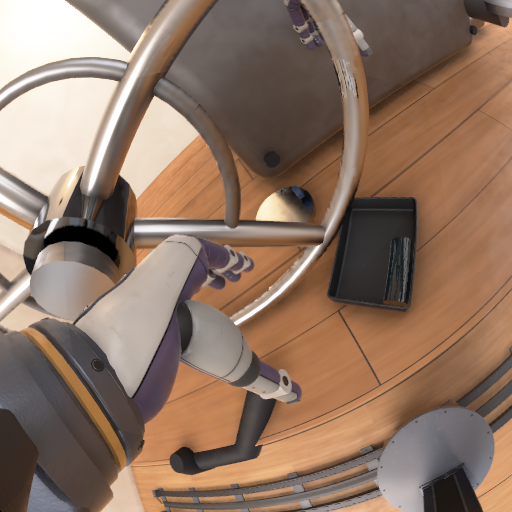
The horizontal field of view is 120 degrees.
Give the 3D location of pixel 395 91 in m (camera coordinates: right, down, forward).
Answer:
(0.343, -0.404, 0.436)

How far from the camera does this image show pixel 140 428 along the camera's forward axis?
0.181 ft

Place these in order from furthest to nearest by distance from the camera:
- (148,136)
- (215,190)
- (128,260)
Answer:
(148,136), (215,190), (128,260)

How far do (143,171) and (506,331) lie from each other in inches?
104.29

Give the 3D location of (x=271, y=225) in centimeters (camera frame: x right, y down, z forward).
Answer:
(1.8, -3.5, 28.2)

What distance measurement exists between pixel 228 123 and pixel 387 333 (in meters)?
0.422

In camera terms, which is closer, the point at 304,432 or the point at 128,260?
the point at 128,260

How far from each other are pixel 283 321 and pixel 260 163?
309mm

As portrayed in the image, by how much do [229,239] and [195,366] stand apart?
0.175 m

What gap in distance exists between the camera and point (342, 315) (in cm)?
34.2

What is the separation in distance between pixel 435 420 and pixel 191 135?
91.03 inches

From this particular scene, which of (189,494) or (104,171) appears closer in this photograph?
(104,171)

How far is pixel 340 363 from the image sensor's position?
0.313 meters

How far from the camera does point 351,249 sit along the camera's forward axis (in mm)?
373

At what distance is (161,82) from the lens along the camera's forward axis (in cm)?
13.3

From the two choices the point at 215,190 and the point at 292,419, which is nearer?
the point at 292,419

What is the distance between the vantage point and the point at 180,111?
15.6 centimetres

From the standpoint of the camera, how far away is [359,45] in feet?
0.614

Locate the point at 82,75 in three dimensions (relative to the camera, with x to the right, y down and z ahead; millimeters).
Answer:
(-119, -124, 105)

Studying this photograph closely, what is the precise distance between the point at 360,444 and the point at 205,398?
0.932 metres

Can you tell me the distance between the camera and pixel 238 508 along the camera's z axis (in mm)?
890

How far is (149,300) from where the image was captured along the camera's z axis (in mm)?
82

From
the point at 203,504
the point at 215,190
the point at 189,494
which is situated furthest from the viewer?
the point at 189,494
